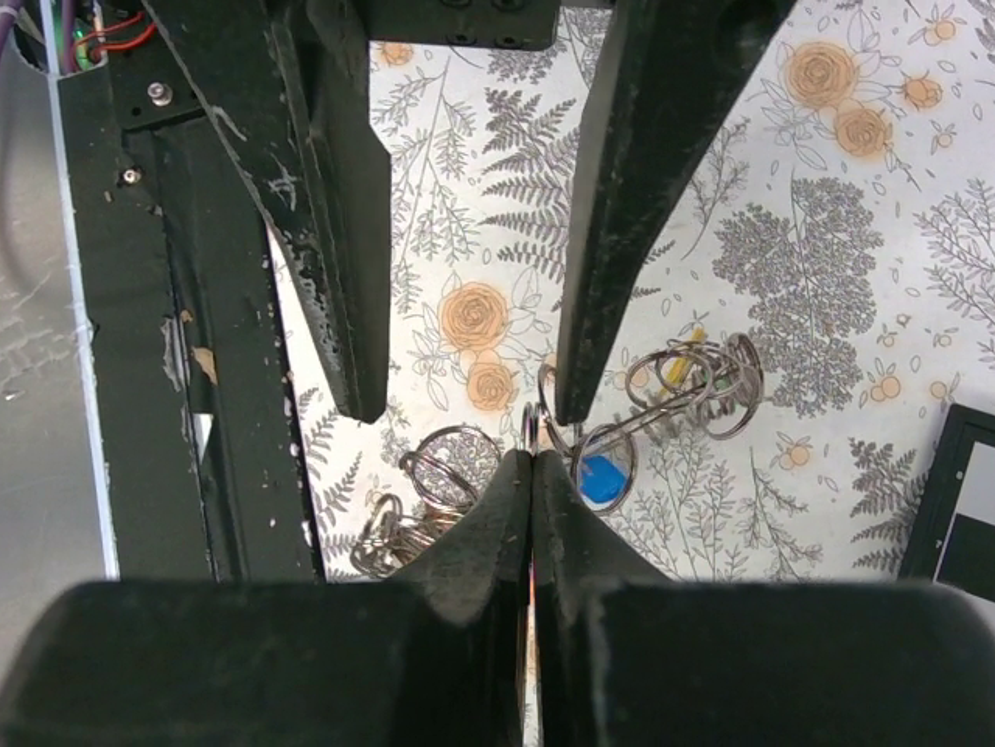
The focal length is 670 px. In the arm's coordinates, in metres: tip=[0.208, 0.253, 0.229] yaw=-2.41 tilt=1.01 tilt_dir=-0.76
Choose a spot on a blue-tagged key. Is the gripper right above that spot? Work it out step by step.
Blue-tagged key: pixel (600, 475)
Spot straight below the gripper: (587, 468)
Gap right in the image ≈ 0.007 m
Gap up in the image ≈ -0.004 m
Image right, in the arm's axes = (cos(yaw), sin(yaw)) = (cos(-2.41), sin(-2.41)) = (-0.744, -0.668)
Image up, in the arm's axes = (-sin(yaw), cos(yaw)) = (0.668, -0.744)
Move = gap right * image right + gap up * image up = 0.007 * (-0.744, -0.668) + (-0.004) * (0.668, -0.744) = (-0.008, -0.002) m
New position = tip + move = (0.208, 0.253) + (-0.008, -0.002) = (0.200, 0.251) m
Distance to move = sqrt((-0.008)^2 + (-0.002)^2) = 0.008 m
Lined up (within 0.02 m)? 0.008 < 0.02, so yes
